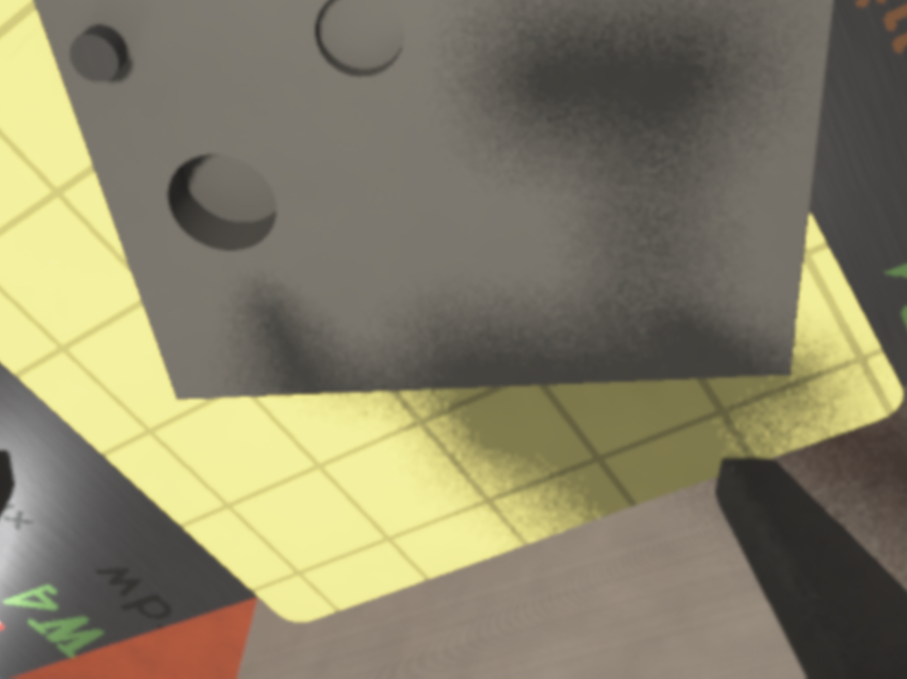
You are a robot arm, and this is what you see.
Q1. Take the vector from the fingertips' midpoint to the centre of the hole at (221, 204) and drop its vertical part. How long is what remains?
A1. about 2 in

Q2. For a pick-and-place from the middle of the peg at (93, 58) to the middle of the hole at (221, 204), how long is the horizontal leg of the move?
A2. about 2 in

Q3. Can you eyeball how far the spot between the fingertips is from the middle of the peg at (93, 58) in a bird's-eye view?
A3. about 3 in

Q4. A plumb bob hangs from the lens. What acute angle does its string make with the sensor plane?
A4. about 52°

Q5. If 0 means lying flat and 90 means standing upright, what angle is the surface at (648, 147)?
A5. about 0°

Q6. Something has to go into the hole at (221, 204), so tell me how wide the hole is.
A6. about 1 in

